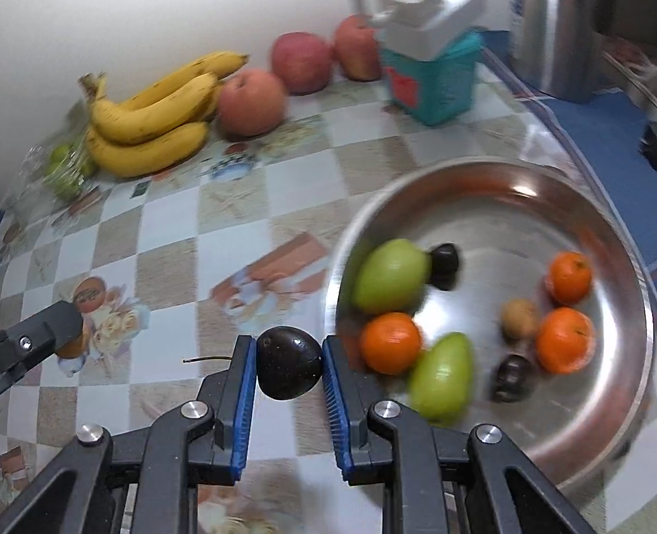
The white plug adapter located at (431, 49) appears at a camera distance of 21 centimetres.
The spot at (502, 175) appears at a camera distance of 23 centimetres.
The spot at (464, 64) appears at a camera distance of 24 centimetres.
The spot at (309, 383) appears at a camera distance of 12 centimetres.
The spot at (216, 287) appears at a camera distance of 26 centimetres.
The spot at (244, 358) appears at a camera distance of 10 centimetres.
